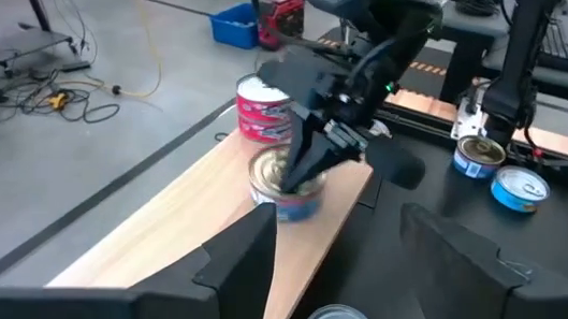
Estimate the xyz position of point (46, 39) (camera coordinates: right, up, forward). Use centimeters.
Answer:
(-186.4, 94.9, 284.0)

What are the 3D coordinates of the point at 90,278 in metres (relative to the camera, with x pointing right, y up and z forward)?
(-0.170, -0.105, 0.317)

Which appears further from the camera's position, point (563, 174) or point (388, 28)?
point (563, 174)

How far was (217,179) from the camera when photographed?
41.5cm

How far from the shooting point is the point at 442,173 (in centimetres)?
64.4

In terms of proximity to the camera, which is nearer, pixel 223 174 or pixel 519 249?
pixel 223 174

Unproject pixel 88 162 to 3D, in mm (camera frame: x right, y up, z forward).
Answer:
(-1043, -17, 1929)

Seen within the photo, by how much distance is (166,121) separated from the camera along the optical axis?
2.23 meters

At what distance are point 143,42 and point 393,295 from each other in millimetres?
3227

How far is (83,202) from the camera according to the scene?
1.71 metres

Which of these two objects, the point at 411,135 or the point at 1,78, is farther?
the point at 1,78

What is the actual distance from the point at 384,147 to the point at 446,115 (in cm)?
60.0

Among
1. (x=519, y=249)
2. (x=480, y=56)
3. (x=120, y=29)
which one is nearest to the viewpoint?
(x=519, y=249)

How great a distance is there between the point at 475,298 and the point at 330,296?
0.43m

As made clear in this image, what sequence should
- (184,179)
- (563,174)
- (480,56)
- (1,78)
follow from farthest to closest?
(1,78) > (480,56) > (563,174) > (184,179)

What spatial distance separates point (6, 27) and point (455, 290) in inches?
154.58

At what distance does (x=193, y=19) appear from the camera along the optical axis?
3539mm

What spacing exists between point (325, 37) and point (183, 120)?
169.4 cm

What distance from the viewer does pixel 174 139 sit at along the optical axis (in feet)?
6.87

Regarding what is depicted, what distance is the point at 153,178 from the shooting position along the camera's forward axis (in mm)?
1837

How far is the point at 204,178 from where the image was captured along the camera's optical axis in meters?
0.42

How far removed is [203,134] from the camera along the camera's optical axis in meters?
2.12

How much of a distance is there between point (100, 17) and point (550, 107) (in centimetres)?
405.1
